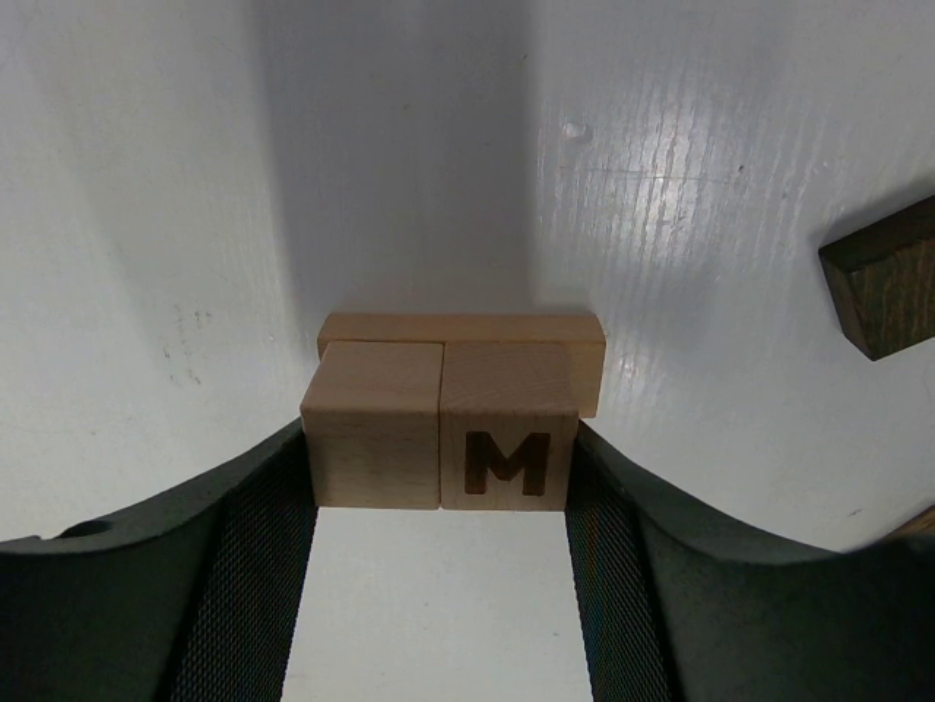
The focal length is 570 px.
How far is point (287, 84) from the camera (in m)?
0.13
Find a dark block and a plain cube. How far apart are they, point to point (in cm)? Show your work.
Dark block: at (884, 280), depth ≈ 13.4 cm
Plain cube: at (373, 427), depth ≈ 12.4 cm
Gap across the image ≈ 12.4 cm
Depth gap = 13.4 - 12.4 = 1.0 cm
Total distance = √(gap across the image² + depth gap²) = √(12.4² + 1.0²) = 12.4 cm
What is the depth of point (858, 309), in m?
0.14
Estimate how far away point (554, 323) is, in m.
0.15
